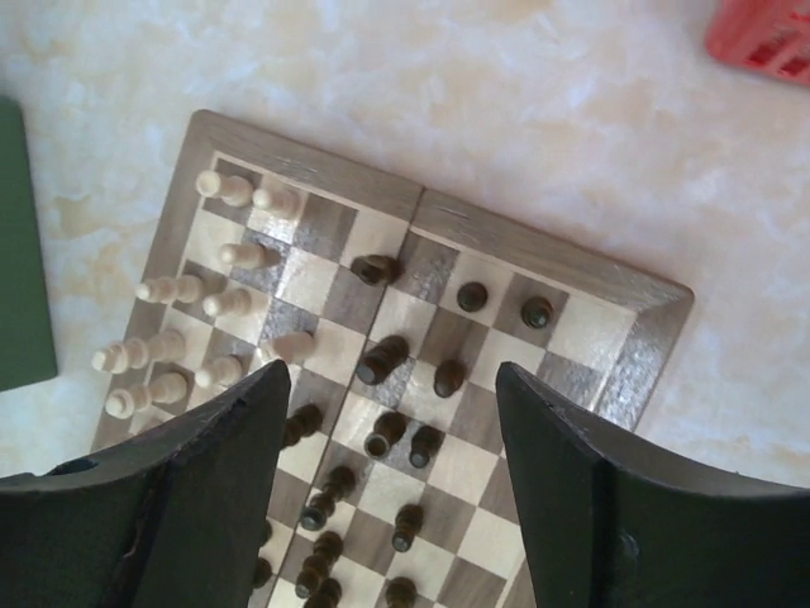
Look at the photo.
Say someone nudges the board located at x=603, y=348 straight away from the middle of the picture. Would it slide left or right?
Answer: Right.
Would turning the camera right reduce the error in centring the board located at x=603, y=348?
Answer: Yes.
